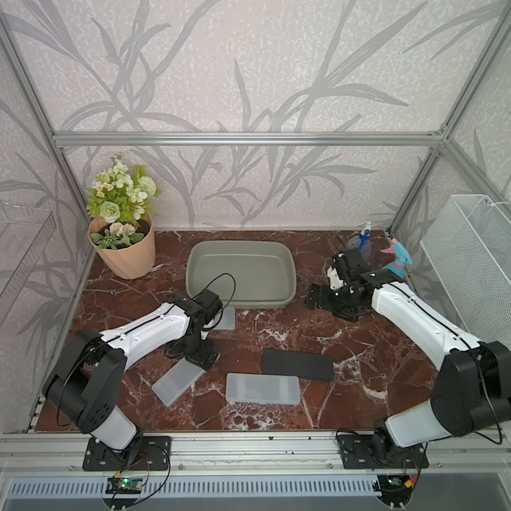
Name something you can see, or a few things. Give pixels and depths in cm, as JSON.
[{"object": "aluminium front rail", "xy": [62, 455], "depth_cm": 75.9}, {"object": "artificial green white flowers", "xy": [119, 198], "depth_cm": 91.9}]
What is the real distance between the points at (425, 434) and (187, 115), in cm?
95.0
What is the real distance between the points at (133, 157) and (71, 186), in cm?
24.5
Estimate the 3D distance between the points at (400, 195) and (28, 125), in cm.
123.3
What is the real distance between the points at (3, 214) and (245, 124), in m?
0.703
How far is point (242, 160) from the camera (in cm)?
104.8
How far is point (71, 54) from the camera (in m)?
0.800
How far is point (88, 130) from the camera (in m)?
0.957
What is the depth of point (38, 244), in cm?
71.5
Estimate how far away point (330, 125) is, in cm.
96.2
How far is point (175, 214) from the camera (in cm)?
122.1
